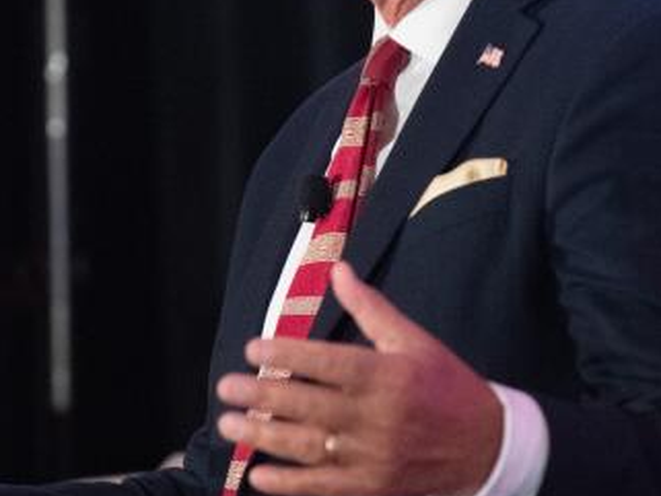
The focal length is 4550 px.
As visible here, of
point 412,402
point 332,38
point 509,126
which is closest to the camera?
point 412,402

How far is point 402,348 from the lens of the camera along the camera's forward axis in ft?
8.37

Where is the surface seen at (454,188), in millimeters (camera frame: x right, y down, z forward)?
(88, -42, 3240)

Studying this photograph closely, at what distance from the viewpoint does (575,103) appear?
3129 mm

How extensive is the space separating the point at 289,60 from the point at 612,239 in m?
5.00

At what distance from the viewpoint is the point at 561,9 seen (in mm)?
3350

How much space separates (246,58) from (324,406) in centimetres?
553

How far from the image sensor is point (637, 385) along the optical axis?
2883 mm

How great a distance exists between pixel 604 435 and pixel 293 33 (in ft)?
17.1

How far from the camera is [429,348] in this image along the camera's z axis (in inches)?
101

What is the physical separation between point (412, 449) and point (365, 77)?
1.15 m

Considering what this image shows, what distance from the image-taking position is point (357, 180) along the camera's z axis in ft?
11.6

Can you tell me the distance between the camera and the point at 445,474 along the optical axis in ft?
8.57

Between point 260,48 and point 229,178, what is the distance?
288 mm

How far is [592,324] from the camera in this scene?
2.95 meters

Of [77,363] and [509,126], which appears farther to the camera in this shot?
[77,363]

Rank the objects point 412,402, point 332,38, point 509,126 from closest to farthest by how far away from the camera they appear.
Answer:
point 412,402 < point 509,126 < point 332,38

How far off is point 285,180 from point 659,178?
102cm

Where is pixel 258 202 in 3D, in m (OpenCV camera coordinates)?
(-0.06, -0.04, 4.04)

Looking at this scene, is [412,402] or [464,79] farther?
[464,79]

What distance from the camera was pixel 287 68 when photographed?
26.0ft

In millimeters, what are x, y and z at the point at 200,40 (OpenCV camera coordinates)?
(-233, -374, 8179)
